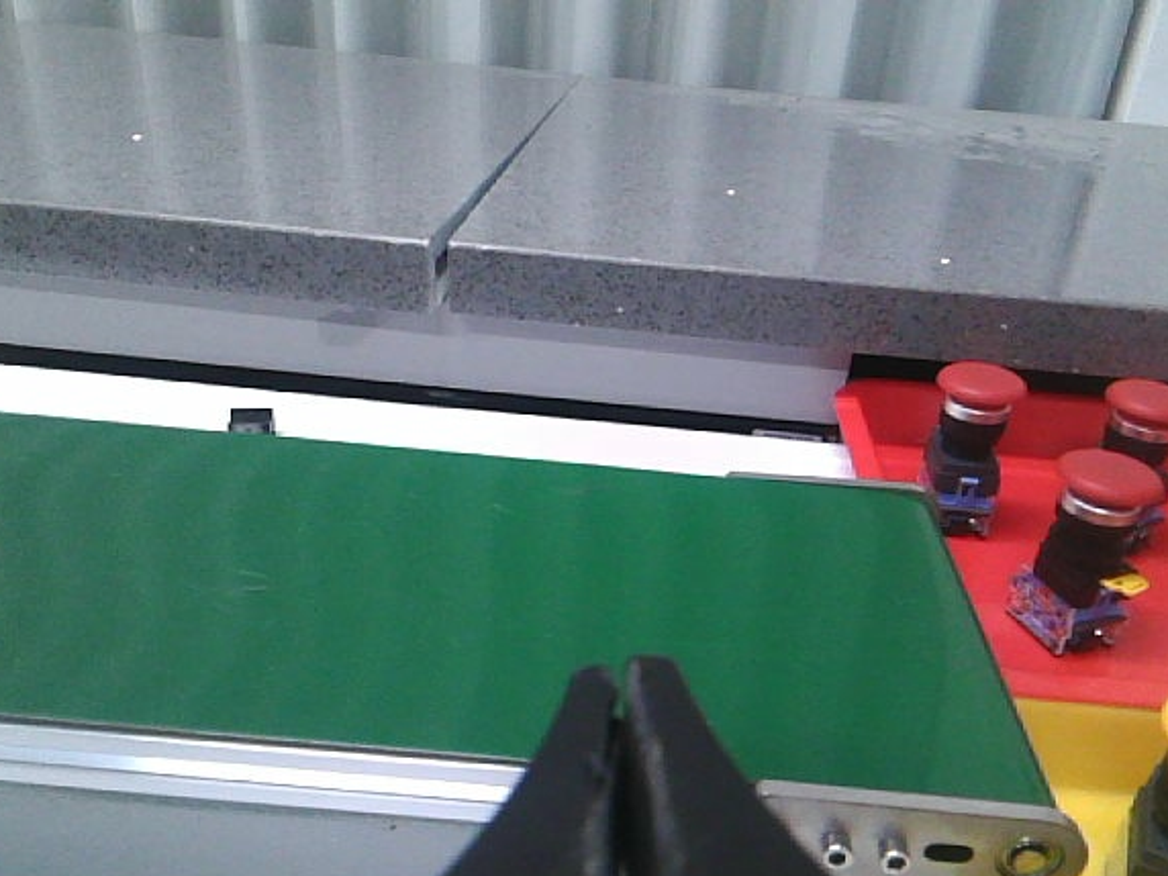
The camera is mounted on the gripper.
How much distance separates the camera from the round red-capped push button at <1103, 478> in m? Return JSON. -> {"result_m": 0.376}
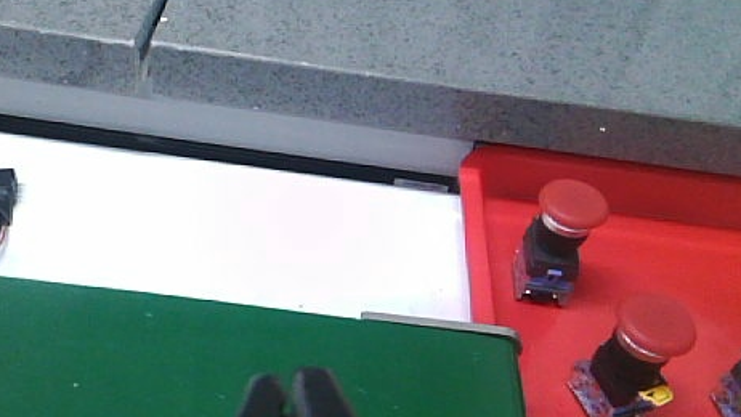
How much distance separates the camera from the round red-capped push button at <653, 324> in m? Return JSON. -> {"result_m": 0.384}
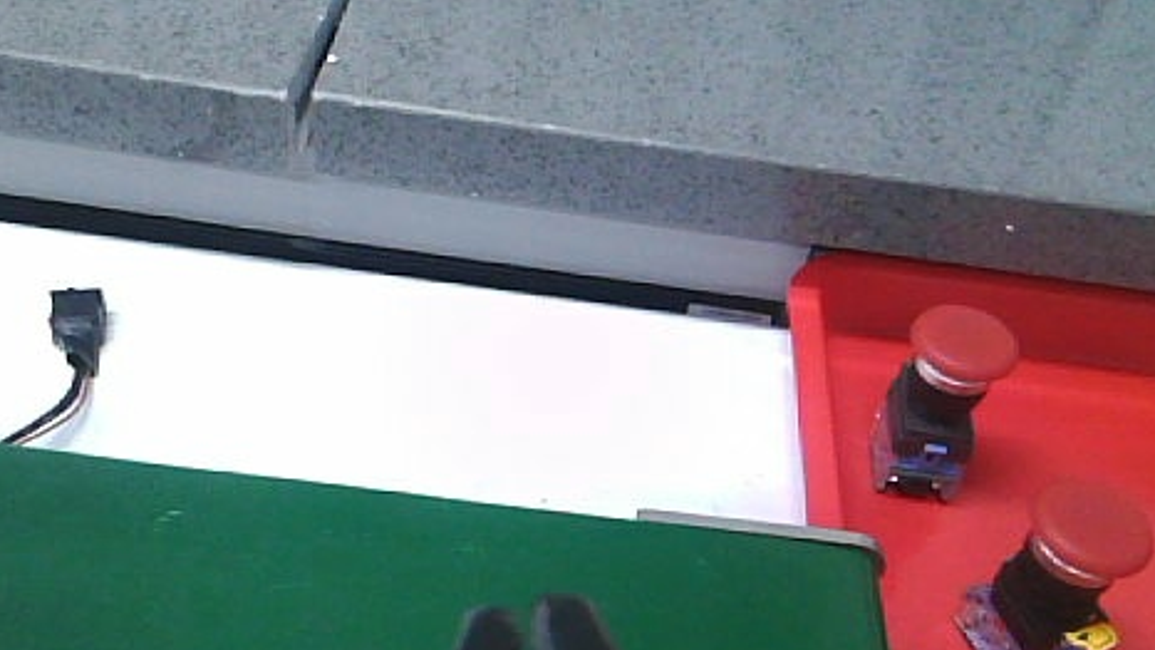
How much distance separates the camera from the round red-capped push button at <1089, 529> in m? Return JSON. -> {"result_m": 0.384}
